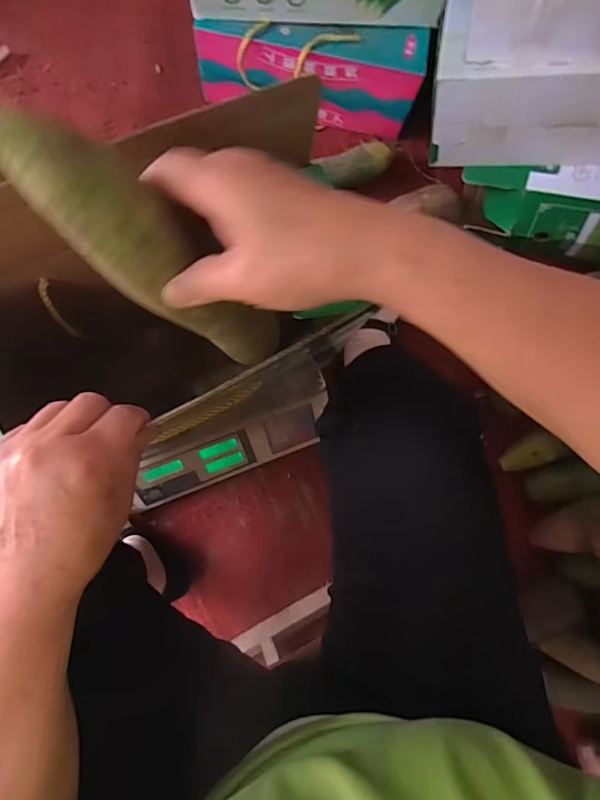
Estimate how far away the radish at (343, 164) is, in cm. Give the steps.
Opposite edges: (312, 179), (393, 151)
True size ≈ 14.1 cm
Size in the image = √((393 - 312)² + (179 - 151)²) = 86 px
Focal length ≈ 440 px
Depth = focal length · true size / size in the image = 440 · 14.1 / 86 = 72.1 cm
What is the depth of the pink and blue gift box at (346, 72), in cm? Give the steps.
Opposite edges: (198, 71), (424, 80)
True size ≈ 35.0 cm
Size in the image = √((424 - 198)² + (80 - 71)²) = 226 px
Depth = focal length · true size / size in the image = 440 · 35.0 / 226 = 68.1 cm
